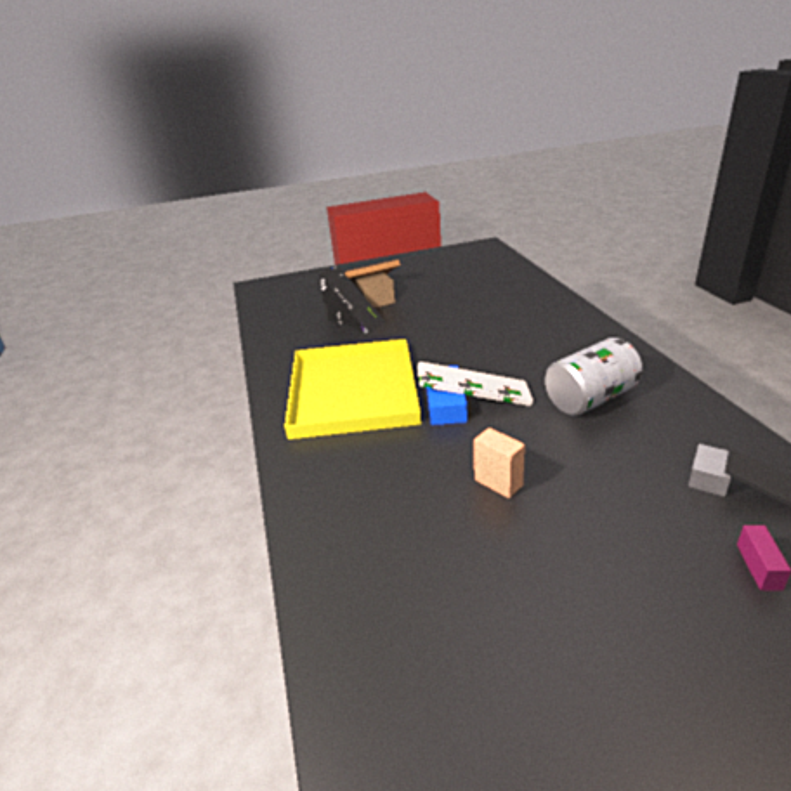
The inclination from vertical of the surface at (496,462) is 1°.
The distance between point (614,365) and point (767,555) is 29 cm.
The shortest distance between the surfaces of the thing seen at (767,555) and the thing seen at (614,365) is 23 cm.
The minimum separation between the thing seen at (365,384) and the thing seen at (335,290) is 8 cm.
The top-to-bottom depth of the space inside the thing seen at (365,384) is 2 cm.
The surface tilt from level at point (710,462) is 1°.
